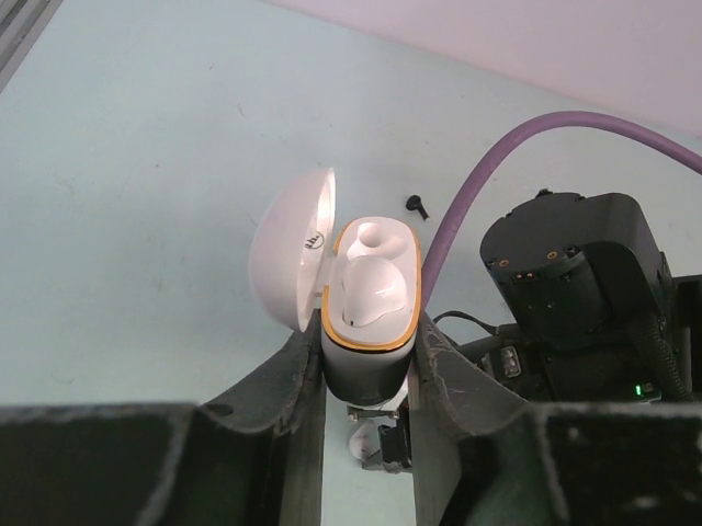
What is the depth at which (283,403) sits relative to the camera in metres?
0.080

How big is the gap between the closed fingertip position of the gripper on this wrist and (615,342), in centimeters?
12.9

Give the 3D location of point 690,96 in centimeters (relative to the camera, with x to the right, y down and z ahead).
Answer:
(58.5, -28.7, 77.0)

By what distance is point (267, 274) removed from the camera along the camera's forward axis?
3.95 inches

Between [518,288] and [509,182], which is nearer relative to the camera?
[518,288]

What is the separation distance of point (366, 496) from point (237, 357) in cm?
14.3

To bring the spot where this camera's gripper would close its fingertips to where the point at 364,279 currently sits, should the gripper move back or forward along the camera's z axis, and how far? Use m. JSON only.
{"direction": "back", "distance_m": 0.046}

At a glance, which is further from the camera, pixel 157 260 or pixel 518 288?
pixel 157 260

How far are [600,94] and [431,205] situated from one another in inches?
18.37

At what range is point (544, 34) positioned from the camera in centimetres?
68.7

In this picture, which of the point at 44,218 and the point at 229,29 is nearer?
the point at 44,218

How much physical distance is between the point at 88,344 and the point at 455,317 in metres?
0.309

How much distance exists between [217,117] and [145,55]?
4.55 inches

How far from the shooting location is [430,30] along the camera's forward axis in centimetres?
68.8

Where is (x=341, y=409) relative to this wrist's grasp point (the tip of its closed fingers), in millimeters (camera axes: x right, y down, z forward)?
(-14, 97, 223)

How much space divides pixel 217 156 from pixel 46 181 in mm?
147

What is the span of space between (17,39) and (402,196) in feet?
1.450

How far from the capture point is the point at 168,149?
0.468 m

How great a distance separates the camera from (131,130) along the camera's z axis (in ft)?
1.535

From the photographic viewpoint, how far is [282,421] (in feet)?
0.234

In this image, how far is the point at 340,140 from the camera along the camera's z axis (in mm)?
546

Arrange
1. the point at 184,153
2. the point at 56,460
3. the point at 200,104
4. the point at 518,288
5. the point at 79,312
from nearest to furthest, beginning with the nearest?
the point at 56,460
the point at 518,288
the point at 79,312
the point at 184,153
the point at 200,104

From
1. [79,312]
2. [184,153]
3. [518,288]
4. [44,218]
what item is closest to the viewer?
[518,288]

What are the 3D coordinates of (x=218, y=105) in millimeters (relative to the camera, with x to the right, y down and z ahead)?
(-142, -171, 521)

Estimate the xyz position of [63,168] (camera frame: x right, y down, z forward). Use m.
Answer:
(-0.250, -0.083, 0.424)

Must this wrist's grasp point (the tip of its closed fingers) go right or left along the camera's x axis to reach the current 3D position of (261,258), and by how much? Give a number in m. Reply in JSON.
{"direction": "left", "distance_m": 0.026}

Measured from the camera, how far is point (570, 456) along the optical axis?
0.035m
